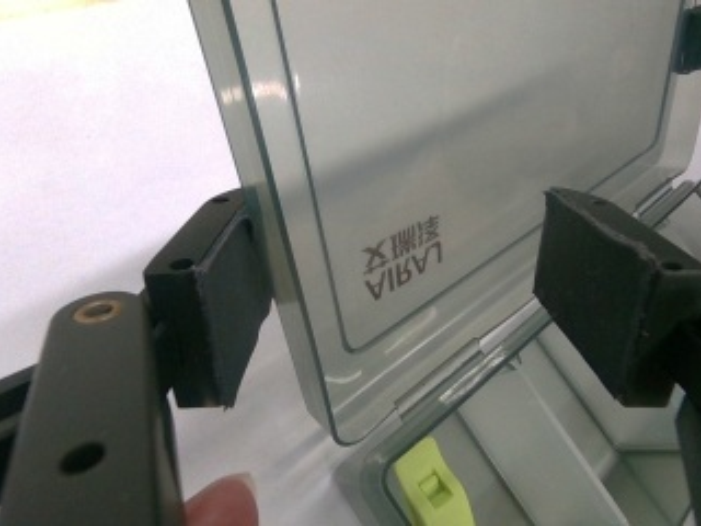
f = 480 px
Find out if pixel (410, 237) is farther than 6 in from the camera no
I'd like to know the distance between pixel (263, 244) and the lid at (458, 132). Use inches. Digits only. 2.2
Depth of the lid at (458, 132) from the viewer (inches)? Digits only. 4.6
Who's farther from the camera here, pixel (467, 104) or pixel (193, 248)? pixel (467, 104)
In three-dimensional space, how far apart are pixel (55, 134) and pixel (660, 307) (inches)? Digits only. 6.6
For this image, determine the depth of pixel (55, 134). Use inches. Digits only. 6.0
